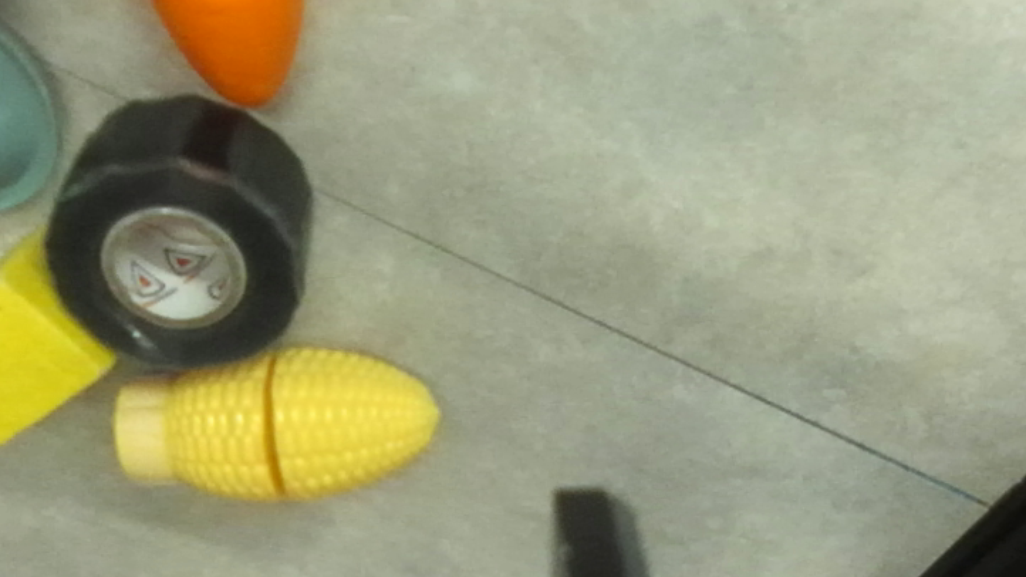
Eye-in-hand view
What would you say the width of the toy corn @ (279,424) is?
3.6 cm
